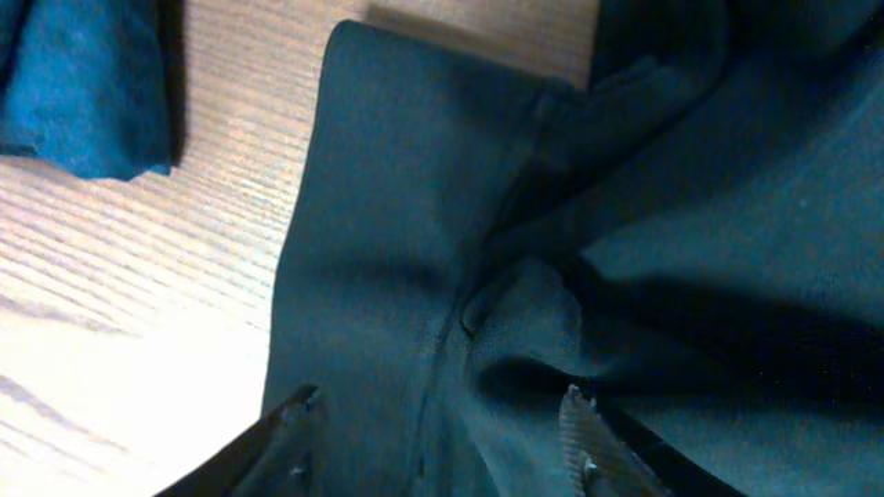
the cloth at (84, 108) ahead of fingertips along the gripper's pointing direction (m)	0.063
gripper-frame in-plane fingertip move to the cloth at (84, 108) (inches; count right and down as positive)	[-4.1, -2.1]
